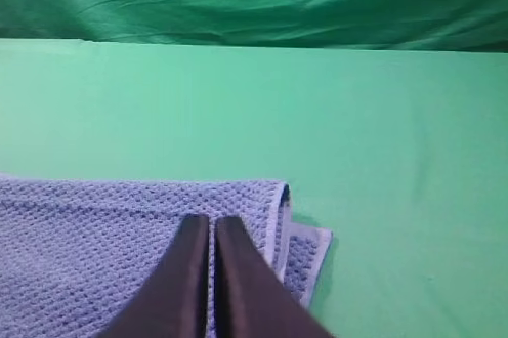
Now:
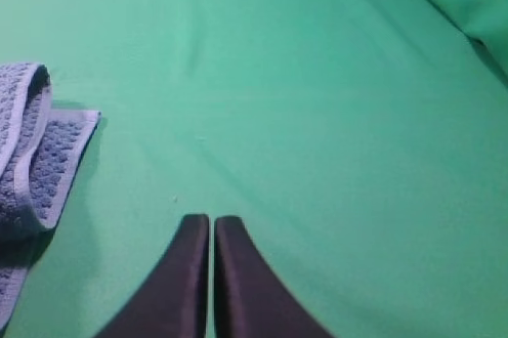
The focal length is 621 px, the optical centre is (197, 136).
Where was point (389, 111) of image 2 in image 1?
out of view
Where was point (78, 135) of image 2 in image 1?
[315, 255]
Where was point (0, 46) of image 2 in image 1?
[246, 157]
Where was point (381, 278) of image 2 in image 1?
out of view
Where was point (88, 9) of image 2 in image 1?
[321, 124]
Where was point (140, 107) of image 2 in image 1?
[370, 231]
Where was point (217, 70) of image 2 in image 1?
[444, 199]
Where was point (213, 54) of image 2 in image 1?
[440, 181]
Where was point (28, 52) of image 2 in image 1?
[269, 165]
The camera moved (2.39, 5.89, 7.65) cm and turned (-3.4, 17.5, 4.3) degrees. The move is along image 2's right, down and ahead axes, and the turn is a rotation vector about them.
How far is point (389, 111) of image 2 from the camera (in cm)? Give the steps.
Same point in image 1: out of view, so can't triangulate
Estimated depth ≈ 41.8 cm
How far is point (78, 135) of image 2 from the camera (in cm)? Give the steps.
Same point in image 1: (315, 255)
Lens distortion: small
Corrected for the turn = (315, 255) rotated by (3.4, -17.5, -4.3) degrees = (131, 214)
Parallax in y = 214 − 135 = 79 px
Pixels from centre = 214 − 136 = 78 px
Depth = (focal length × move down − pixels from centre × move ahead) / parallax = (621 × 5.89 − 78 × 7.65) / 79 = (3657.69 − 596.7) / 79 = 3060.99 / 79 = 38.7 cm
